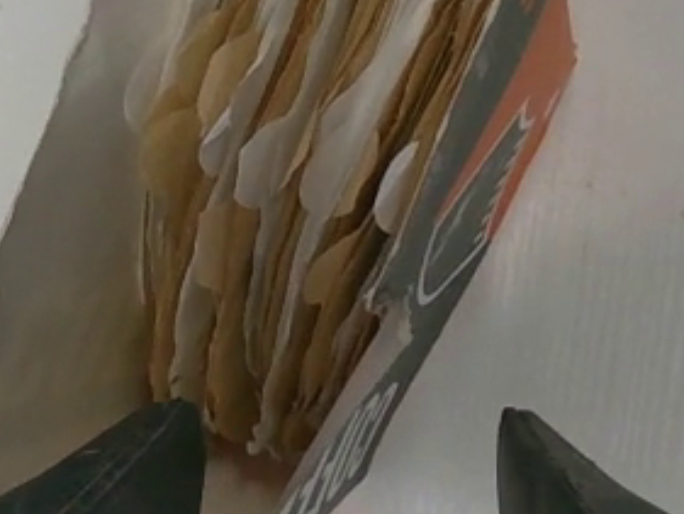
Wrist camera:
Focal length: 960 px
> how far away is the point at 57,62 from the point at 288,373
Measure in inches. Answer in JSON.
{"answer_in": 6.3}
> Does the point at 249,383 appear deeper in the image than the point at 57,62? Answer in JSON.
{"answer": false}
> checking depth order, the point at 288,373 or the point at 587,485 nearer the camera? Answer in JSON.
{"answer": "point at 587,485"}
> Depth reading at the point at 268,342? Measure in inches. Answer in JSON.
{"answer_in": 6.8}
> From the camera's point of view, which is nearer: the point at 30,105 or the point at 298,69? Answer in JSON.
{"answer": "point at 298,69"}
